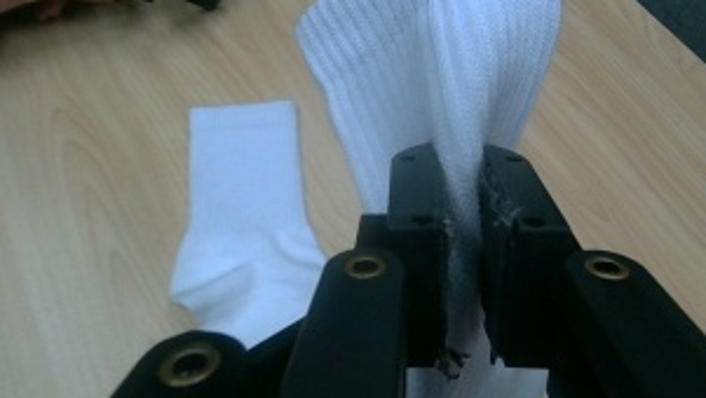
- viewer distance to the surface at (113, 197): 13.2 inches
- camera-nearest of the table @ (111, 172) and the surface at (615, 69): The table @ (111, 172)
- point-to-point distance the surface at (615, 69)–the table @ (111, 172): 15.4 inches
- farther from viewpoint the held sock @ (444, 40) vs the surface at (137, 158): The surface at (137, 158)
